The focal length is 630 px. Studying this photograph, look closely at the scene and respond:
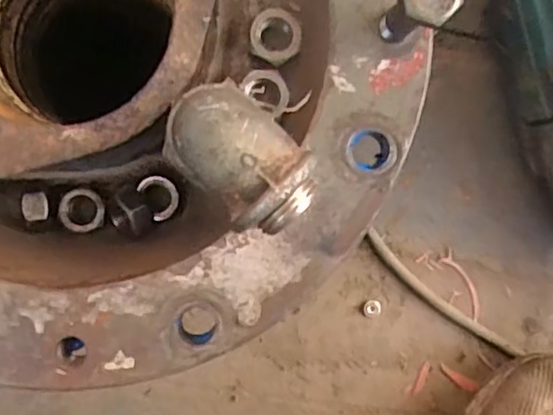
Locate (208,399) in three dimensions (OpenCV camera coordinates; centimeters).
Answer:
(-5.2, 14.7, 48.1)

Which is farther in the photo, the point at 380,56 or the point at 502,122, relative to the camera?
the point at 502,122

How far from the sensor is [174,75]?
0.652 ft

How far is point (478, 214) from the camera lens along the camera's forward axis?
492 mm

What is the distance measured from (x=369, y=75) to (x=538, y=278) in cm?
34.9

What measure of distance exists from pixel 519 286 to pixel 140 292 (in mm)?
373

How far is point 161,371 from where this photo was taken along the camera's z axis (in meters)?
0.219

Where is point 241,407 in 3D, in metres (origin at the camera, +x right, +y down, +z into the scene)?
(-0.027, 0.155, 0.484)

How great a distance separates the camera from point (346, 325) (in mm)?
489

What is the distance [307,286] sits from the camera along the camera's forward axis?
21.9 centimetres

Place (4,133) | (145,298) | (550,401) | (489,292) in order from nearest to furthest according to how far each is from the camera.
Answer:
(4,133) → (145,298) → (550,401) → (489,292)

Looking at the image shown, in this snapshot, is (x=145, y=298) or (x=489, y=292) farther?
(x=489, y=292)

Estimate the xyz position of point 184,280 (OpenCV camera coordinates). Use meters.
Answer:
(-0.032, 0.025, 0.217)

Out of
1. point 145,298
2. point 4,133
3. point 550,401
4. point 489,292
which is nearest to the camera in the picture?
point 4,133

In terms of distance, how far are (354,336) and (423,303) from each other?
2.40 inches

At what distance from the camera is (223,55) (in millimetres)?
231

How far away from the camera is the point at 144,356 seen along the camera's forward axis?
21.8 centimetres

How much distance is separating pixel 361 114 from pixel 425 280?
11.85 inches

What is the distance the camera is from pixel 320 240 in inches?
8.61

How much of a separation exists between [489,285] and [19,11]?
0.391 meters

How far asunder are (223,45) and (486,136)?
0.313m

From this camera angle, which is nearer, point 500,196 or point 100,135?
point 100,135

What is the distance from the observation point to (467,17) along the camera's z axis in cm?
49.1
